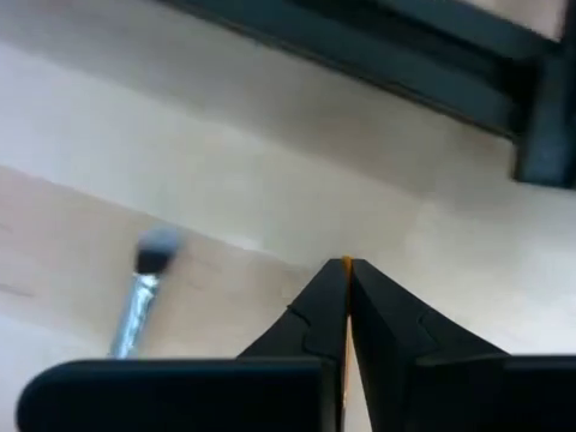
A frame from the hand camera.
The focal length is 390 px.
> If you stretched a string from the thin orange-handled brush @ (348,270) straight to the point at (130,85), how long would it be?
7.4 cm.
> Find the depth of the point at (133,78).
10.4 cm.
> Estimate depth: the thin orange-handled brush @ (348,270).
9.8 cm.
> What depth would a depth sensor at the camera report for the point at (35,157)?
11.2 cm.
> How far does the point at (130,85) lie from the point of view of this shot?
10.5 cm.
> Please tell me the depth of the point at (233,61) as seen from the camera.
10.1 cm.
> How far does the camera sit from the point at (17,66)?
10.6 cm.
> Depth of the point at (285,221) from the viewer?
11.0 cm.
